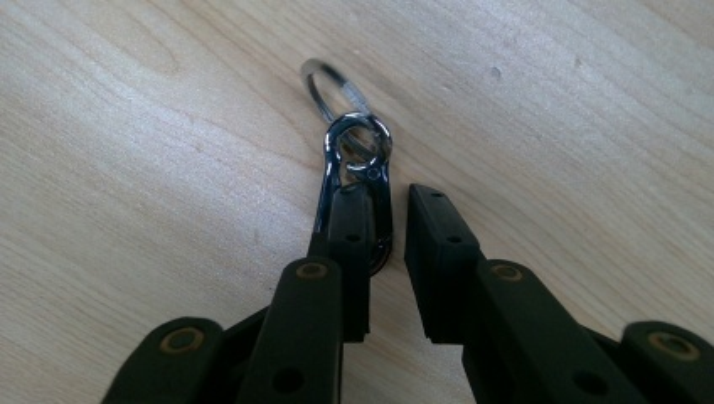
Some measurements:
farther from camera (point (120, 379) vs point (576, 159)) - Point (576, 159)
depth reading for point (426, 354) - 118 mm
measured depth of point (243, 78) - 100 mm
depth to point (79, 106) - 101 mm
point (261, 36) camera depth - 98 mm
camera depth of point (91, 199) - 107 mm
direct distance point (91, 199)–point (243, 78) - 58 mm
